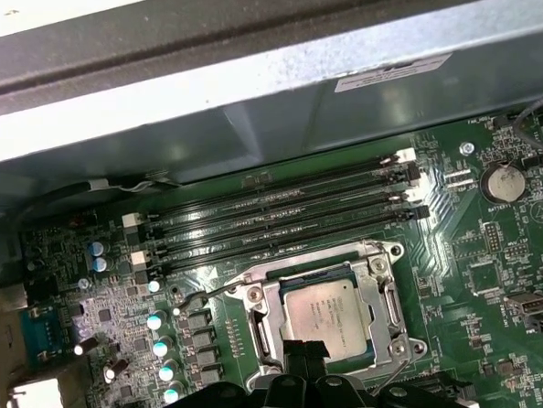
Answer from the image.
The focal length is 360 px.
Q1. Which of the two, the grey case wall at 259,97 or the cpu at 324,312, is further from the camera? Answer in JSON.
A1. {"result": "cpu"}

Q2. Please estimate how far pixel 230,188 lies from the grey case wall at 259,97. (Unit: inches) Roughly is fine. Answer in JSON.
A2. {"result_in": 6}

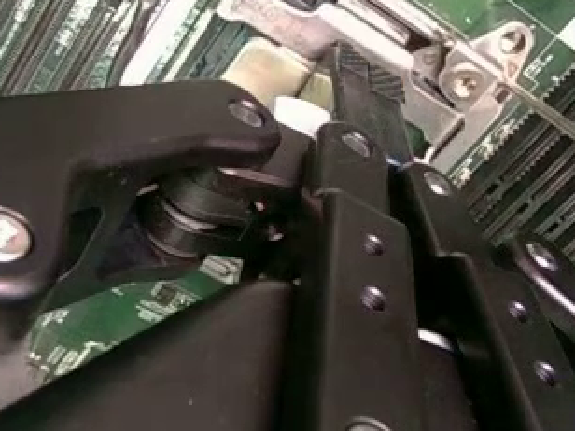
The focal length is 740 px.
Q3. Which of the two, pixel 64,278 or pixel 406,64, is further from the camera? Answer in JSON.
A3. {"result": "pixel 406,64"}

Q4. Please estimate how far pixel 64,278 lies from pixel 547,68. (Unit: inches) Roughly is fine. Answer in JSON.
A4. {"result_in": 5}

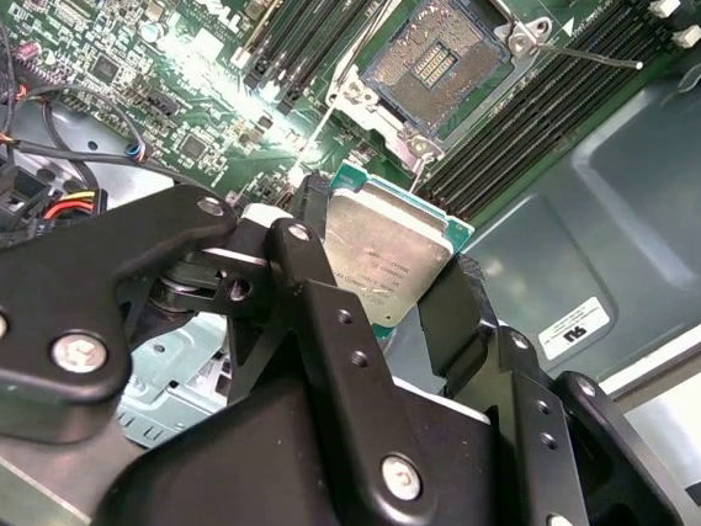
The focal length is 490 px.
Q5. Which of the two, the cpu at 377,249 or pixel 562,485, is further from the camera? Answer in JSON.
A5. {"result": "cpu at 377,249"}

Q6. Please estimate how far the cpu at 377,249 lies from pixel 562,485. (Unit: inches) Roughly is fine. Answer in JSON.
A6. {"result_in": 4}

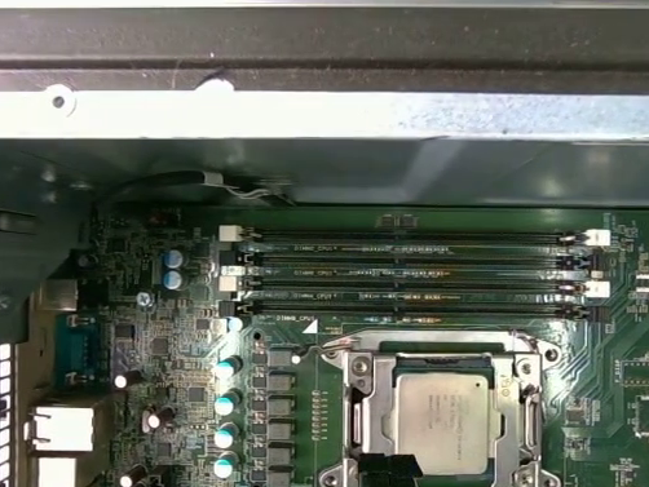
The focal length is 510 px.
Q7. Which of the two, pixel 525,194 or pixel 14,158, is further from the camera? Answer in JSON.
A7. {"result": "pixel 525,194"}

Q8. Please estimate how far the cpu cover at 366,421 lies from pixel 4,20. (Unit: inches) Roughly is fine. Answer in JSON.
A8. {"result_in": 7}

